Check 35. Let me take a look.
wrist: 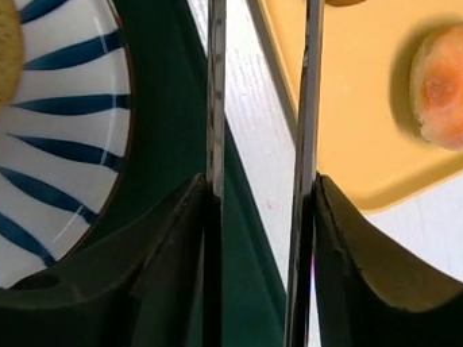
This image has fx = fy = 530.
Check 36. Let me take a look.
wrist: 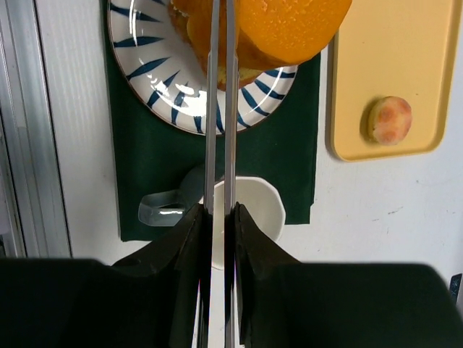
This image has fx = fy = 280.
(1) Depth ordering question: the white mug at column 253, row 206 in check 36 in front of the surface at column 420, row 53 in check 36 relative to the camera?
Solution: yes
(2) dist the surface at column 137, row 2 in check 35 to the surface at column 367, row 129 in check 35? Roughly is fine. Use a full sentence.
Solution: From the surface at column 137, row 2 in check 35 to the surface at column 367, row 129 in check 35 it is 14 cm.
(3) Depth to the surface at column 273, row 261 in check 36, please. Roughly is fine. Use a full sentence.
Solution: In camera coordinates, the surface at column 273, row 261 in check 36 has a depth of 8 cm.
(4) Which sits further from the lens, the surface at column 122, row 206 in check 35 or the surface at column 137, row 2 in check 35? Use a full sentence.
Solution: Of the surface at column 137, row 2 in check 35 and the surface at column 122, row 206 in check 35, the more remote from the camera is the surface at column 122, row 206 in check 35.
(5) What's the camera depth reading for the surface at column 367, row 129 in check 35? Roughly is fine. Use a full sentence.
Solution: The camera sees the surface at column 367, row 129 in check 35 at a depth of 28 cm.
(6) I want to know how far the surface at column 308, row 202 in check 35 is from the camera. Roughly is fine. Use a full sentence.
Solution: The distance between the camera and the surface at column 308, row 202 in check 35 comes out to 14 cm.
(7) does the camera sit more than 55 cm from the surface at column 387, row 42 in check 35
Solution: no
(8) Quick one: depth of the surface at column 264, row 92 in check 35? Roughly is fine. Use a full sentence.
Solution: From the lens, the surface at column 264, row 92 in check 35 is about 27 cm away.
